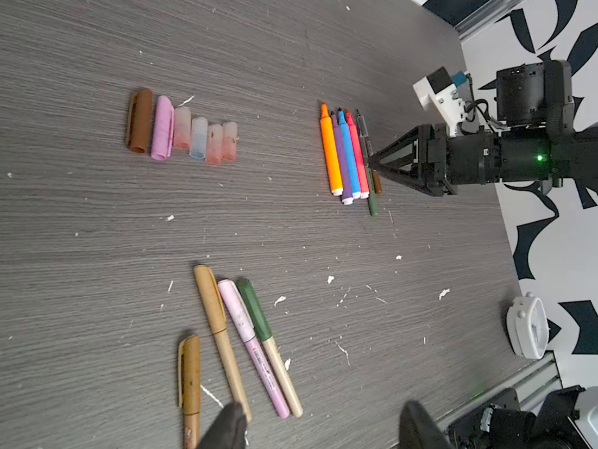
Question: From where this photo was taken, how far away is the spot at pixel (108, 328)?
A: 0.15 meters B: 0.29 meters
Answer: B

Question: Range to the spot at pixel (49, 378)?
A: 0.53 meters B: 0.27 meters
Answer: B

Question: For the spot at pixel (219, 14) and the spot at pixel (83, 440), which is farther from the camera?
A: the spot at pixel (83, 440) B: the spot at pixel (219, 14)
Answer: B

